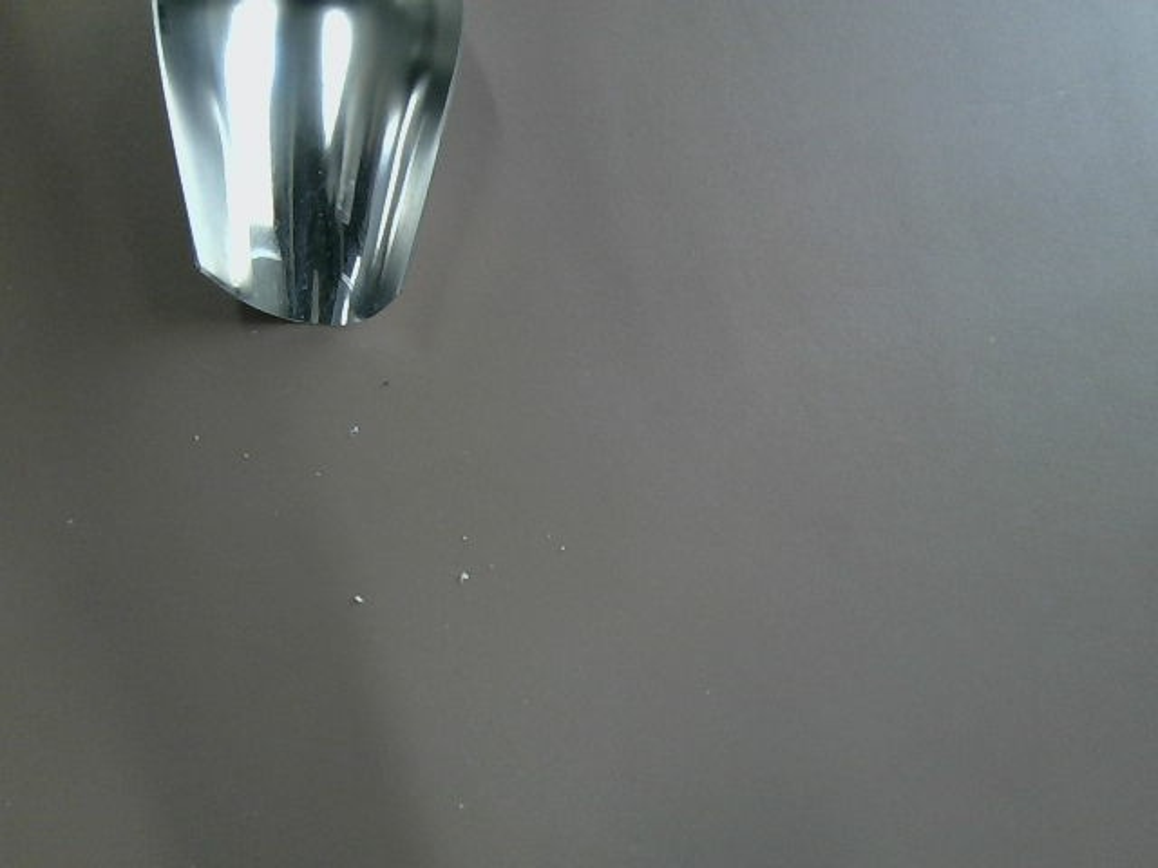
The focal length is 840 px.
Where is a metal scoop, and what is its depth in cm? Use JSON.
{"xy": [308, 103], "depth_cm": 27.7}
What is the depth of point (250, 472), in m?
0.305
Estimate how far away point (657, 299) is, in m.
0.313
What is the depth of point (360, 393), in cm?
30.7
